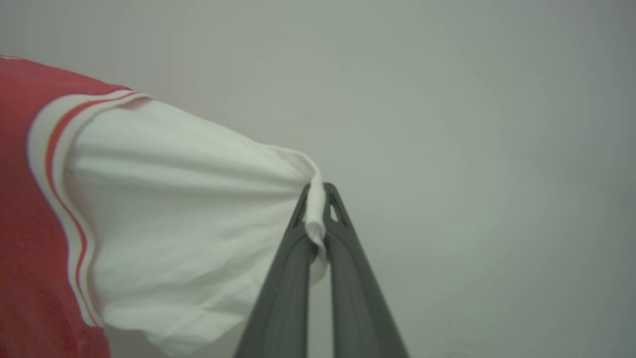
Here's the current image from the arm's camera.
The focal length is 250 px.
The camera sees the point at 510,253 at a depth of 13.4 inches.
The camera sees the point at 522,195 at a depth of 12.6 inches.
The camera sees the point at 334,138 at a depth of 11.4 inches.
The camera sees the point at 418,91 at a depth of 11.1 inches.
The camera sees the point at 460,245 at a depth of 13.1 inches.
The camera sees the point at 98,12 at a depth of 9.8 inches.
